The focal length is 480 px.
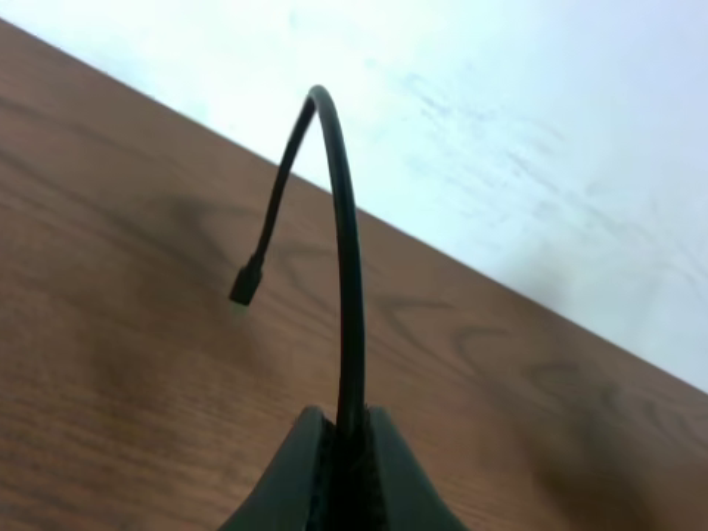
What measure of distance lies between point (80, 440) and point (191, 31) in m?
0.304

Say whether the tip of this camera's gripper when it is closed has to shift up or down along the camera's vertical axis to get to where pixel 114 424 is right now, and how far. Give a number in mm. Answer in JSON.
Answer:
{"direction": "down", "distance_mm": 63}

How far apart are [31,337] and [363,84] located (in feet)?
0.983

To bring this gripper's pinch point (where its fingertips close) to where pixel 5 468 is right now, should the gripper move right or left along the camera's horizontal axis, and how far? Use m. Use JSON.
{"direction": "left", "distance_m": 0.185}

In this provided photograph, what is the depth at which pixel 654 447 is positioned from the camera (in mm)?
595

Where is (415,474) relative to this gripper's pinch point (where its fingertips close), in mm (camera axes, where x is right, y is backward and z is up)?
(11, 27, 4)

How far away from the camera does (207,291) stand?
365 mm

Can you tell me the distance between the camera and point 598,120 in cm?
39.7

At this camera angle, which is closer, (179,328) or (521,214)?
(179,328)

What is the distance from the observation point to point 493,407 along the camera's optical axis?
474mm

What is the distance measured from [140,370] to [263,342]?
0.092 metres

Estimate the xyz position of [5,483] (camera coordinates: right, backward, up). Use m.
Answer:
(-0.185, -0.248, -0.115)

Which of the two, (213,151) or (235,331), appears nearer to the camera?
(235,331)

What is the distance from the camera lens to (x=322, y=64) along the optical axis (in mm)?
383

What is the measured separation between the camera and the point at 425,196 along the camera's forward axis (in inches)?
18.99

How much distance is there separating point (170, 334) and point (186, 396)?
0.045 m

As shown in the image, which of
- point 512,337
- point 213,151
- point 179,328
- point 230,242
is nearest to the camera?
point 179,328

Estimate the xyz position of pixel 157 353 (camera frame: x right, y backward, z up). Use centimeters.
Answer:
(-13.4, -32.3, -6.0)

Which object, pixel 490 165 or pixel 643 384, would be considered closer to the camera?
pixel 490 165

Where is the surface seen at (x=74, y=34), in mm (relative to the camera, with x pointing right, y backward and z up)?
(-229, -384, 189)

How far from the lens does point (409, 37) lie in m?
0.359

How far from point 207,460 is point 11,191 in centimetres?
22.5

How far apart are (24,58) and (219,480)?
356mm

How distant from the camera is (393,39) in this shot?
36.1 centimetres

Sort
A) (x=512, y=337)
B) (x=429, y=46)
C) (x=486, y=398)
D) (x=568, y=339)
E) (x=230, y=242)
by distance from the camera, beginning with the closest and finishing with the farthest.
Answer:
(x=429, y=46) < (x=230, y=242) < (x=486, y=398) < (x=512, y=337) < (x=568, y=339)

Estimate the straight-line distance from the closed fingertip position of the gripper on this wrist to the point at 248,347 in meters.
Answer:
0.279

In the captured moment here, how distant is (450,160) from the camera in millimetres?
443
